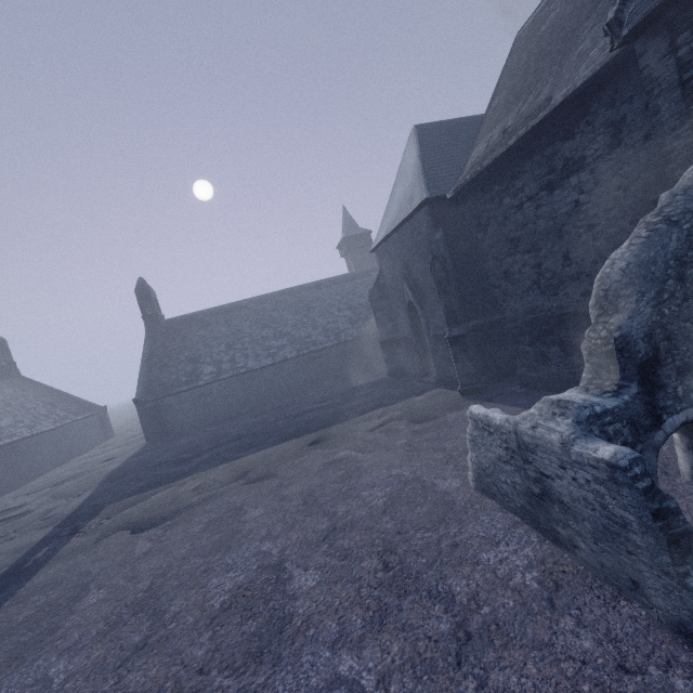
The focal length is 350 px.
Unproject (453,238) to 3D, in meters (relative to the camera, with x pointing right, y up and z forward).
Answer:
(4.22, 4.27, 13.72)

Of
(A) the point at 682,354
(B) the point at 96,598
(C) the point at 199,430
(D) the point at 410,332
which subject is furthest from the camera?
(C) the point at 199,430

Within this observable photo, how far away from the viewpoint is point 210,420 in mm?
25422

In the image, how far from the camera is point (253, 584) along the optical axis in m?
5.82

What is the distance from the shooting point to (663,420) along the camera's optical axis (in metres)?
4.29

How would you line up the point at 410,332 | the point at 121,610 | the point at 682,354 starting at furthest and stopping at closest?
the point at 410,332 > the point at 121,610 > the point at 682,354

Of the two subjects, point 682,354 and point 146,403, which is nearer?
point 682,354

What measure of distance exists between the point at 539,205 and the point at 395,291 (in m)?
9.85

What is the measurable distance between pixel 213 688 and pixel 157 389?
2424cm

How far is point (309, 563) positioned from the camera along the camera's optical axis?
19.5 feet

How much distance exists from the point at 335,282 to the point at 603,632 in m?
31.9

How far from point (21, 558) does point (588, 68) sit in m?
18.5

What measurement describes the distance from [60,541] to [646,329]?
15.0 metres

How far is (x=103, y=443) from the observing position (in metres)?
32.2

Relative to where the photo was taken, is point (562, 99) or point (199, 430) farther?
point (199, 430)

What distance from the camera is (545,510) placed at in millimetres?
4758

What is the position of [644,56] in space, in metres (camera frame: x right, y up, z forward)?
(4.91, 4.77, 5.70)

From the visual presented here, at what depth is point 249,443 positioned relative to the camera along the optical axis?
15.7 metres

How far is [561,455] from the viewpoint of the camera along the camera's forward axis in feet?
13.3

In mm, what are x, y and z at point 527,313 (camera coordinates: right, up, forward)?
(5611, 1022, 10719)

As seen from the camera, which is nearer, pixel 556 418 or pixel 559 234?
pixel 556 418

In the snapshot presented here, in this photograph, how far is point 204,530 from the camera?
27.5ft

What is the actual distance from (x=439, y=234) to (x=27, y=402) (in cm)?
3536
